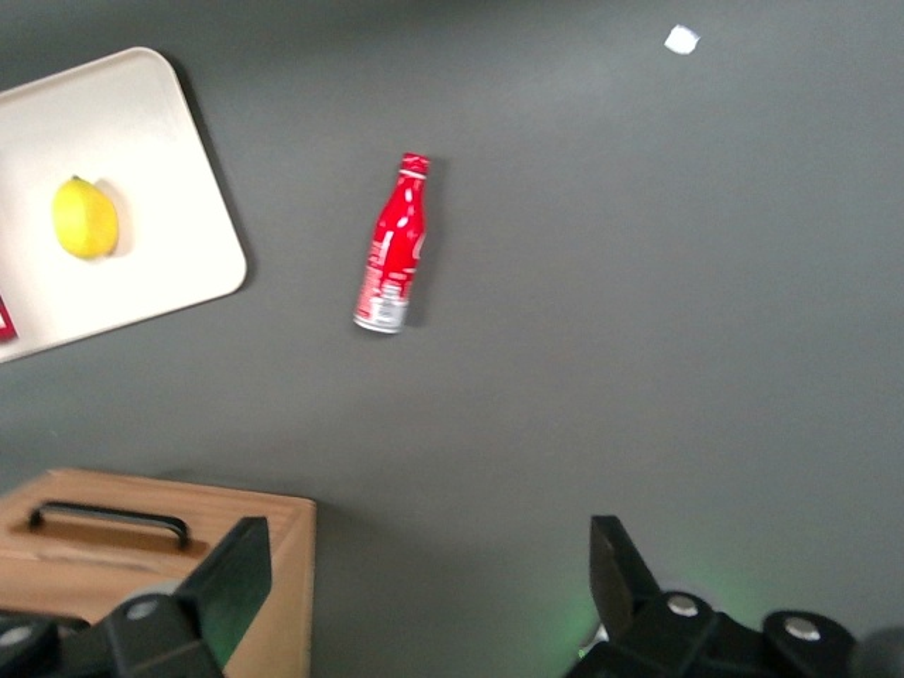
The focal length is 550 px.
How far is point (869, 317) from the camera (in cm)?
60.2
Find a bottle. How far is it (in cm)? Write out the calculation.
Location: (393, 254)
Edges: (376, 331), (417, 155)
Size in pixels = √((417 - 376)² + (331 - 155)²) = 181 px
Real size ≈ 19.0 cm
Distance from the camera = focal length × real size / size in pixels = 550 × 19.0 / 181 = 57.7 cm
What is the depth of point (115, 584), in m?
0.488
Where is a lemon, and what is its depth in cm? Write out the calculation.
Location: (86, 222)
Edges: (85, 181), (85, 257)
Size in pixels = 257 - 181 = 76 px
Real size ≈ 7.9 cm
Distance from the camera = focal length × real size / size in pixels = 550 × 7.9 / 76 = 57.2 cm
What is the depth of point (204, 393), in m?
0.643
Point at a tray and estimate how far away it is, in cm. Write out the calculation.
Location: (108, 120)
Edges: (52, 77), (127, 324)
Size in pixels = √((127 - 52)² + (324 - 77)²) = 258 px
Real size ≈ 26.9 cm
Distance from the camera = focal length × real size / size in pixels = 550 × 26.9 / 258 = 57.3 cm
